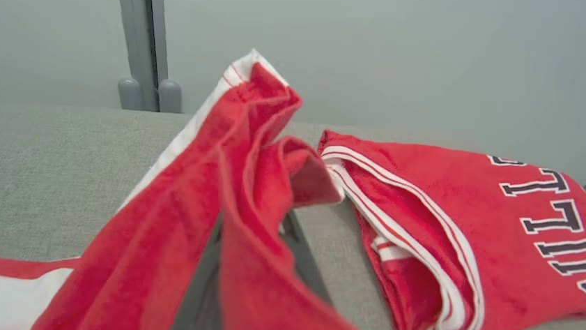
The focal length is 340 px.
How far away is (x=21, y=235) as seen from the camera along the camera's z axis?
0.641ft

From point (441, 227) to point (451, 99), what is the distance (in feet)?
1.58

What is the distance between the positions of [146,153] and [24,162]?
3.59 inches

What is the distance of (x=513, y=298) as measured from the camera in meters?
0.22

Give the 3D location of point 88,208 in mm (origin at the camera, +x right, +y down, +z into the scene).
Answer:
(-140, 29, 221)

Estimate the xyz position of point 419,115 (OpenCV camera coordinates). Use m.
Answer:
(0.242, -0.096, 0.683)

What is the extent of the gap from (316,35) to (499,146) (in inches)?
18.36

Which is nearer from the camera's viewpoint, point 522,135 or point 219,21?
point 219,21

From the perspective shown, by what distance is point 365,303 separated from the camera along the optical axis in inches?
8.40

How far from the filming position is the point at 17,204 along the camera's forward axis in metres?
0.21

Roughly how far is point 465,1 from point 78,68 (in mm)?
632

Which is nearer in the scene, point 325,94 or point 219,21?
point 219,21

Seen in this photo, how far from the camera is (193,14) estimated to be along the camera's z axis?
0.52 m

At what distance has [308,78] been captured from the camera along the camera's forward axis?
2.009 feet

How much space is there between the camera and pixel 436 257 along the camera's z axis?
0.723ft

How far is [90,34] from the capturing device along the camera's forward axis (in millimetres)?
514

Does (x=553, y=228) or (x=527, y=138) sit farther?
(x=527, y=138)

